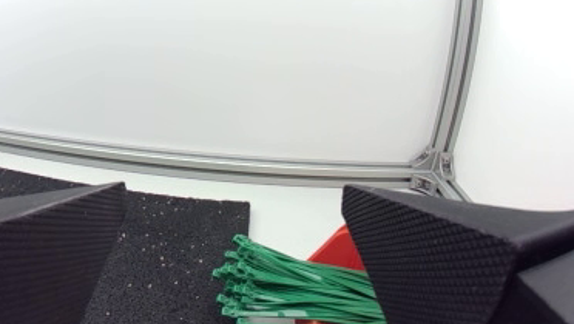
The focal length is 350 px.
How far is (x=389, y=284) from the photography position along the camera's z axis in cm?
8.4

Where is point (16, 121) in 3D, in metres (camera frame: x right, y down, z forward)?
(-0.589, -0.066, 0.601)

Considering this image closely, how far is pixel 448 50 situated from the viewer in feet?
1.975

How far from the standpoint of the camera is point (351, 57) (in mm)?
596

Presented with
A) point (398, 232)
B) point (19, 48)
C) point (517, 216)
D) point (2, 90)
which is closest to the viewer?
point (517, 216)

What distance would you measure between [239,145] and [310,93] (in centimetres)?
16.6

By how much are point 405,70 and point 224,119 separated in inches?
13.77

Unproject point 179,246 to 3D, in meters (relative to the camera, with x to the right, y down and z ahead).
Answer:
(-0.140, 0.117, 0.449)

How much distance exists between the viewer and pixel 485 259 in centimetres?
5.1

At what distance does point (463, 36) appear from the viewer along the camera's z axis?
1.798 feet

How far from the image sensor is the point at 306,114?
642 millimetres

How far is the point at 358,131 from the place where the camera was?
0.666 metres

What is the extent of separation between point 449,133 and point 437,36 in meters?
0.187

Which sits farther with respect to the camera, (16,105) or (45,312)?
(16,105)

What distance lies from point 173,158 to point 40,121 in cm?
31.5

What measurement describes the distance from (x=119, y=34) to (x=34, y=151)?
1.038 ft

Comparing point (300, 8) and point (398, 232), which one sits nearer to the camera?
point (398, 232)

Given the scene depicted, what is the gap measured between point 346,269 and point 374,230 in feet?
0.962

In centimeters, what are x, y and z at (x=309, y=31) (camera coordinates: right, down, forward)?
(4.2, -22.0, 56.9)

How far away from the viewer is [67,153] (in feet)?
1.981

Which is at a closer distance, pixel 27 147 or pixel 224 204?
pixel 224 204

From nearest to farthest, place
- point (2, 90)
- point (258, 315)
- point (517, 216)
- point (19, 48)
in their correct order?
1. point (517, 216)
2. point (258, 315)
3. point (19, 48)
4. point (2, 90)

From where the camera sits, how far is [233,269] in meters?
0.315
